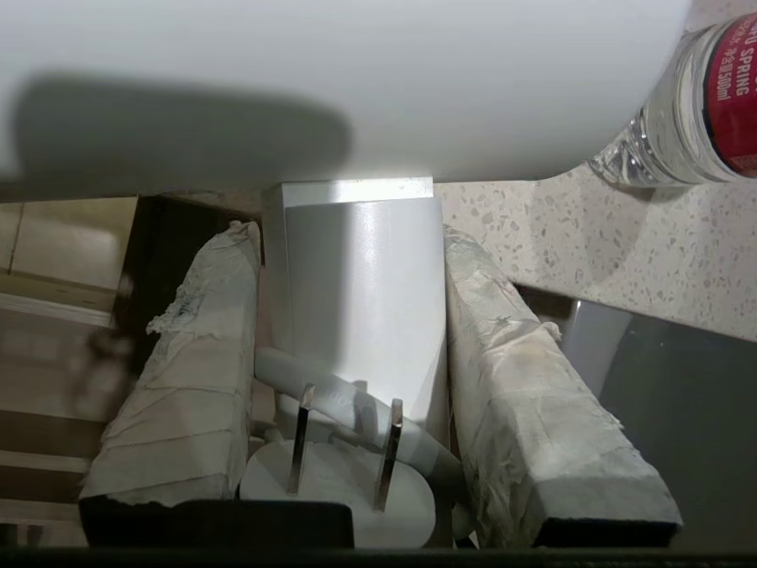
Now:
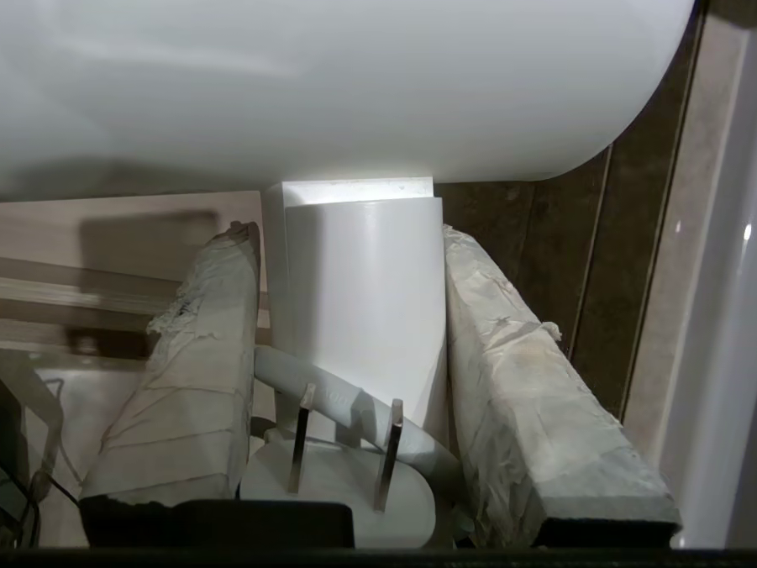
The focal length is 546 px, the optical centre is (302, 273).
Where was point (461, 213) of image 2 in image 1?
hidden
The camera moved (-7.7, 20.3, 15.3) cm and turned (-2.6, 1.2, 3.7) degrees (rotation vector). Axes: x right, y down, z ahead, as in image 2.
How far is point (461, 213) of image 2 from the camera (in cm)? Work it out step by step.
Same point in image 1: hidden, so can't triangulate
Estimated depth ~ 63.7 cm
